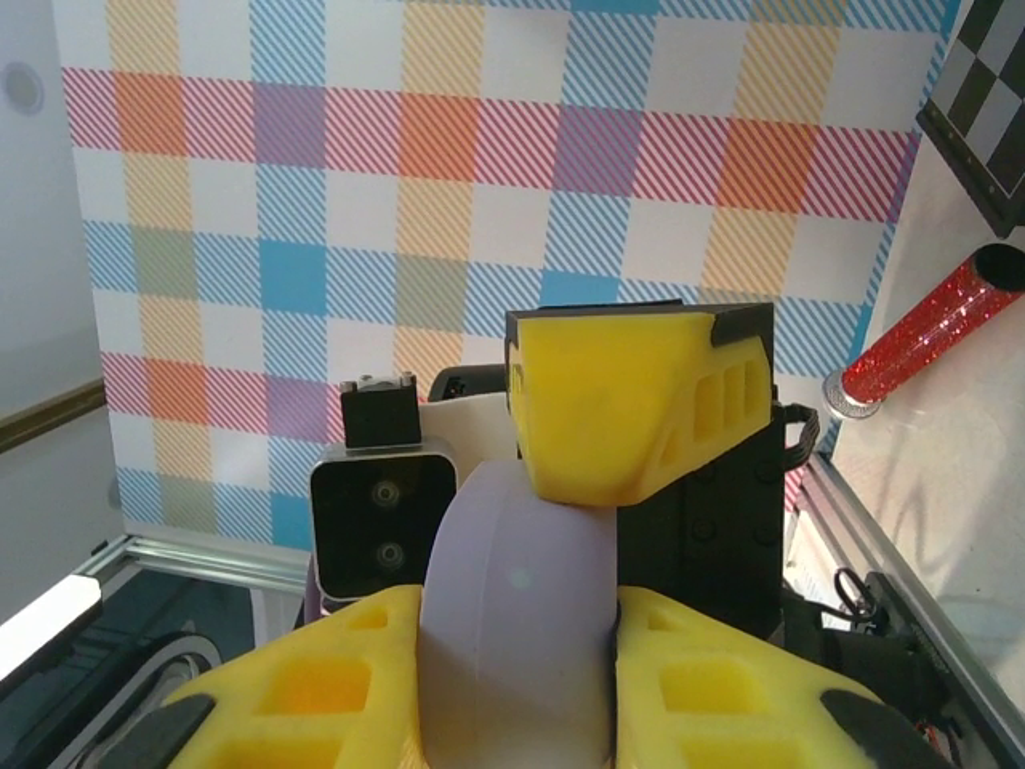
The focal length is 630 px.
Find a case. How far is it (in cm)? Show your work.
Location: (522, 627)
Edge pixels: (422, 613), (615, 613)
Apparent size = 615 - 422 = 193 px
Physical size ~ 2.5 cm
Distance = focal length * physical size / apparent size = 630 * 2.5 / 193 = 8.2 cm
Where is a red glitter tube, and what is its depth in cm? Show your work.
Location: (937, 330)
Edge pixels: (910, 309), (944, 351)
Apparent size = sqrt((944 - 910)**2 + (351 - 309)**2) = 54 px
Physical size ~ 4.0 cm
Distance = focal length * physical size / apparent size = 630 * 4.0 / 54 = 46.7 cm
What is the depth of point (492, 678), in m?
0.078
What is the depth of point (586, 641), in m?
0.079
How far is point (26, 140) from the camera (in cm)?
185.2
